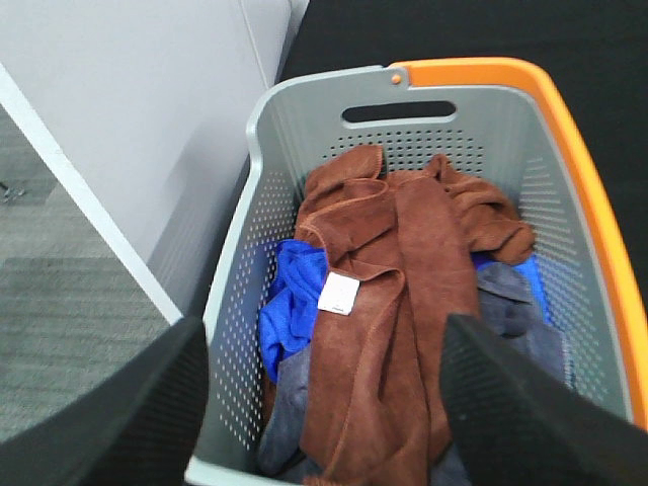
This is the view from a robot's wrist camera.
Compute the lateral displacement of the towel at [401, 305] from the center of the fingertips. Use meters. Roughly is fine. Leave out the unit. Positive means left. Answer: -0.07
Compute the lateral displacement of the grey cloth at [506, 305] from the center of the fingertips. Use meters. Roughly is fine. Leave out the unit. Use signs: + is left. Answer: -0.16
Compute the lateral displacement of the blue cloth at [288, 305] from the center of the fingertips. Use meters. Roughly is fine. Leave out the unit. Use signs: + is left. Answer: 0.03
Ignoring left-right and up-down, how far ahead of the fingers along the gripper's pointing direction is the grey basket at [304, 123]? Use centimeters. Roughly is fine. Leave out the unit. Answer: 42
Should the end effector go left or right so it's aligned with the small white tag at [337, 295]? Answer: right
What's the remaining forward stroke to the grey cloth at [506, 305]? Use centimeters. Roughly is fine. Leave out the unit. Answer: 27
